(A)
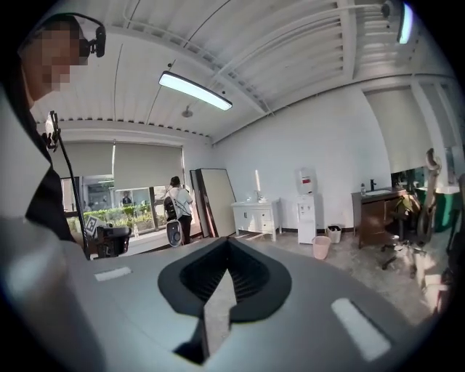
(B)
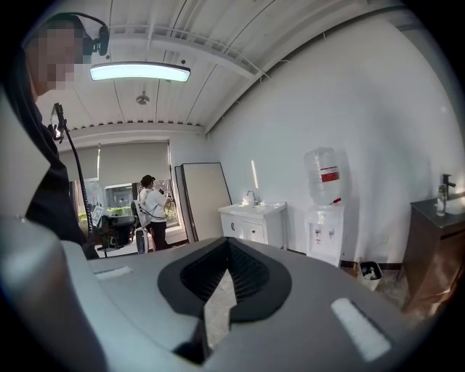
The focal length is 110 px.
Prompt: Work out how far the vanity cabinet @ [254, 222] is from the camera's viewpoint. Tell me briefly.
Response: Roughly 1.35 metres from the viewpoint.

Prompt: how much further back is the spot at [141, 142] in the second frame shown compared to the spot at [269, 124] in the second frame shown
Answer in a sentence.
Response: The spot at [141, 142] in the second frame shown is 0.75 metres farther back.

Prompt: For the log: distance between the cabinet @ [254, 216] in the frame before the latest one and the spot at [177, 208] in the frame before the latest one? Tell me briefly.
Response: approx 1.61 metres

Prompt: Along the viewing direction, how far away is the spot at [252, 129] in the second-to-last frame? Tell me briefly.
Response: Approximately 2.79 metres.

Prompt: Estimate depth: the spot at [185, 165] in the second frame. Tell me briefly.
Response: About 2.29 metres from the camera.

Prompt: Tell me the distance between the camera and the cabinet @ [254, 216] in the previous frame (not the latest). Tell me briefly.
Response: Approximately 2.35 metres.

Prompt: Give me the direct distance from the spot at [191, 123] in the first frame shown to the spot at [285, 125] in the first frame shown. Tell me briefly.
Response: Roughly 2.35 metres in a straight line.

